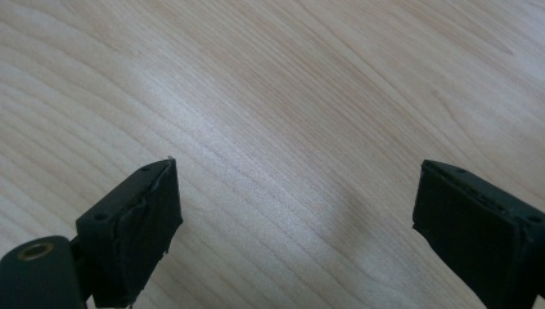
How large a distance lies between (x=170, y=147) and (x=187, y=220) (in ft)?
0.107

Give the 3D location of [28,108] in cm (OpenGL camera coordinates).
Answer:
(-10.4, 2.0, -11.9)

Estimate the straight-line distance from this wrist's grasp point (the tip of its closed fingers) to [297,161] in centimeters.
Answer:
1.6

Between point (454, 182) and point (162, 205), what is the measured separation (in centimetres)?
8.4

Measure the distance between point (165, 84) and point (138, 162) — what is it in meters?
0.039

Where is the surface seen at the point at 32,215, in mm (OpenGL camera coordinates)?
(-92, -23, -107)

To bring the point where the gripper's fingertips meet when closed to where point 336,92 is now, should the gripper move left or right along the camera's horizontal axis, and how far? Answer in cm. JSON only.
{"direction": "right", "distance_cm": 2.4}

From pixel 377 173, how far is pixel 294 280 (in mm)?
61

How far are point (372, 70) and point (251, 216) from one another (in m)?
0.099

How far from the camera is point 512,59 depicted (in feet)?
0.534

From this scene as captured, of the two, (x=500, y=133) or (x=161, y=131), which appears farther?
(x=500, y=133)

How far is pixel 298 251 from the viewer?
11.5cm

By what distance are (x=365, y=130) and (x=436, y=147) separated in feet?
0.122

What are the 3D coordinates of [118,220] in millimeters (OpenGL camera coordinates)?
(-34, -15, -61)

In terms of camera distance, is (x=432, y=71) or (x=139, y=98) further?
(x=432, y=71)

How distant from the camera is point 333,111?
137 millimetres

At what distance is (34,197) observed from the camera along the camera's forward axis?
109 mm

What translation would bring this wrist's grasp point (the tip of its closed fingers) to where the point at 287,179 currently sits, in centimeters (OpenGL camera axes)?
(-0.2, -0.3, -1.1)

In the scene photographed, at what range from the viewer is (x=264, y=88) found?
0.136m

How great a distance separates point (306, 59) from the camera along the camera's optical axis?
0.144 metres

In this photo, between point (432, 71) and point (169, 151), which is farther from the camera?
point (432, 71)

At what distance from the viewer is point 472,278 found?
7.2 cm

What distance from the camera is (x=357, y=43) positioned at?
0.151 m

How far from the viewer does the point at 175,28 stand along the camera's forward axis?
140mm

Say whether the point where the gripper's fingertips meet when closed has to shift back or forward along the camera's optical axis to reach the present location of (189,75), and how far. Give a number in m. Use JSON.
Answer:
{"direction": "forward", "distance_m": 0.021}
